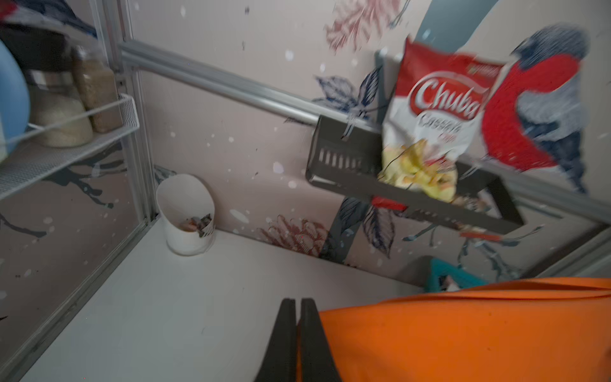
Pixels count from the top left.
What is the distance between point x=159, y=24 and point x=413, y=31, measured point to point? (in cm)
46.8 centimetres
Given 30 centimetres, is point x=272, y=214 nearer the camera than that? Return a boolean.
False
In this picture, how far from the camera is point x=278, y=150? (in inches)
21.4 inches
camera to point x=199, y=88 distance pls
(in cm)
47.7 centimetres
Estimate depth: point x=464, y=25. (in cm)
35.4 centimetres
